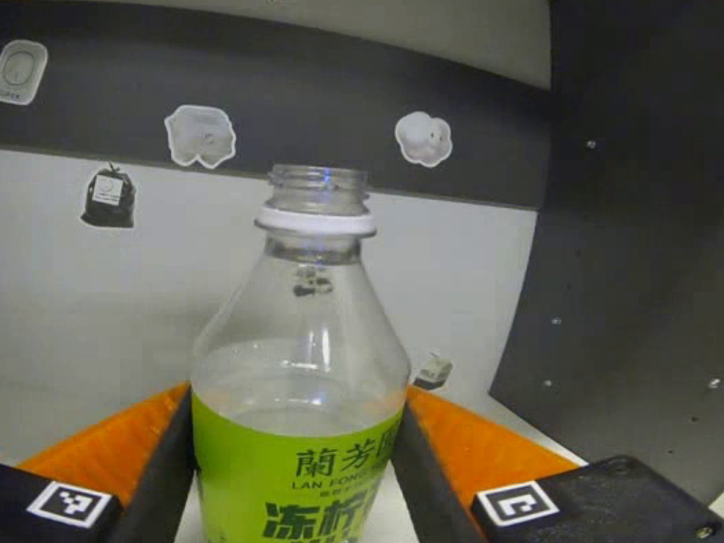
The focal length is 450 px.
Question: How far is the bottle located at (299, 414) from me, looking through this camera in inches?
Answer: 4.2 in.

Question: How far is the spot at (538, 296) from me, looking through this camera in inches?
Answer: 14.9 in.

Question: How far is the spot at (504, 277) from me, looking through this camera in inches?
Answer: 15.2 in.

